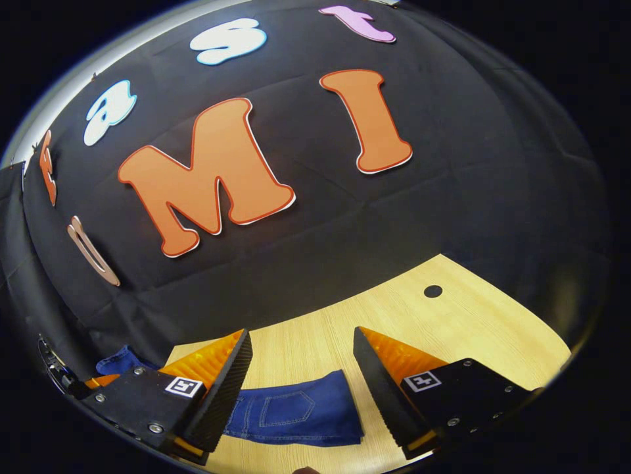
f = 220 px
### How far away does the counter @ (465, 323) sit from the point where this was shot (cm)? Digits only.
37.2

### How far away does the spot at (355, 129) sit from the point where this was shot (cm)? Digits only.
41.4

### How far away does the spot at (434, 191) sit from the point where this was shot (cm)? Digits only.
53.3

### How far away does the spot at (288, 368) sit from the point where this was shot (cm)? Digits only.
43.2

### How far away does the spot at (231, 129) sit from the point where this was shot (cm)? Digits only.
36.0

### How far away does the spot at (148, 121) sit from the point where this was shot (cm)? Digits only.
30.3

